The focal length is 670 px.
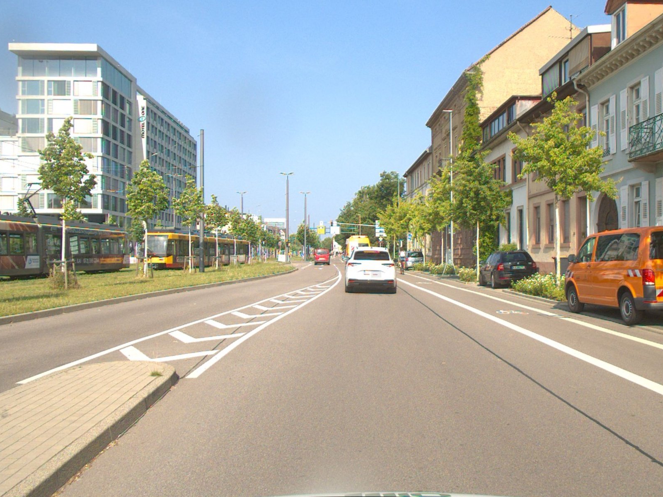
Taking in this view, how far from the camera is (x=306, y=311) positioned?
59.0 ft

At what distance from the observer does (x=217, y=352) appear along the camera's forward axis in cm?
1035

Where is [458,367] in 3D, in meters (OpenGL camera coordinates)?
(1.74, -1.55, -9.10)

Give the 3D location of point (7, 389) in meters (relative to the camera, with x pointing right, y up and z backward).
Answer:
(-3.57, -1.48, -7.56)

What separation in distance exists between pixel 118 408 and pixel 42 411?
654 millimetres

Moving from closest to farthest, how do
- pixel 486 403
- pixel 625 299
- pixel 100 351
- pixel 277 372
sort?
1. pixel 486 403
2. pixel 277 372
3. pixel 100 351
4. pixel 625 299

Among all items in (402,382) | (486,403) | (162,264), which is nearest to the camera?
(486,403)

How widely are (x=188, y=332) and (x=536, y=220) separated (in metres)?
27.8

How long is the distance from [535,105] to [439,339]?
31.5 metres

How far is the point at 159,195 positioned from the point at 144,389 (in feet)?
90.9

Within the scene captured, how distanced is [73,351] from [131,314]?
619 cm

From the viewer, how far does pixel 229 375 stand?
8460 millimetres

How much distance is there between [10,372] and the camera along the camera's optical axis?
849cm

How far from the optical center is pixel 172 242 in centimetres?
5531

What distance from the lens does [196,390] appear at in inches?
296

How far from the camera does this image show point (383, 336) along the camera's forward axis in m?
12.5

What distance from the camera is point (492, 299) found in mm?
23838

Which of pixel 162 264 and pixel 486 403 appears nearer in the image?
pixel 486 403

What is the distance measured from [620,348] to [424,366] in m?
5.02

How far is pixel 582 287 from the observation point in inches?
642

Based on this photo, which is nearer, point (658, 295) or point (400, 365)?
point (400, 365)

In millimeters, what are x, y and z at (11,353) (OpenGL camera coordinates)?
(-4724, -1475, -10122)

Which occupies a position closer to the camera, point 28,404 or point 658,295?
point 28,404
